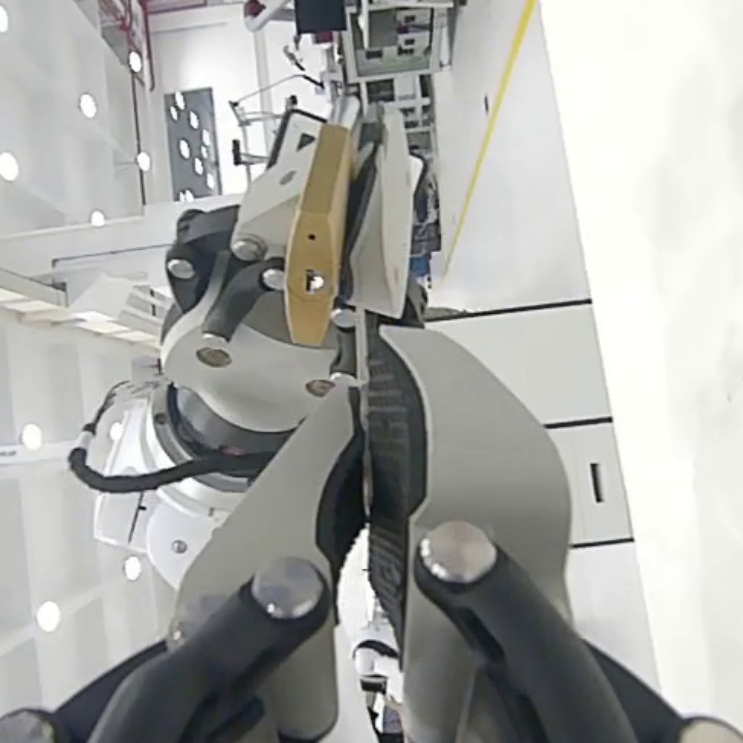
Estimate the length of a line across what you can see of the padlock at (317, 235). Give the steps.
Actual size ≈ 5.5 cm
Opposite edges: (302, 342), (333, 123)
Size in pixels = √((333 − 302)² + (342 − 123)²) = 221 px
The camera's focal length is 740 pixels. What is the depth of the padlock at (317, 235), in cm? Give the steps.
Depth = focal length × actual size ÷ size in pixels = 740 × 5.5 ÷ 221 = 18.4 cm
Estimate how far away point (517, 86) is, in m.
3.198
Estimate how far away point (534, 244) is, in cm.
320.9
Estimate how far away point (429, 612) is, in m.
0.086
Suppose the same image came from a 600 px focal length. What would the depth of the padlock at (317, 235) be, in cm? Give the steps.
Depth = focal length × actual size ÷ size in pixels = 600 × 5.5 ÷ 221 = 14.9 cm
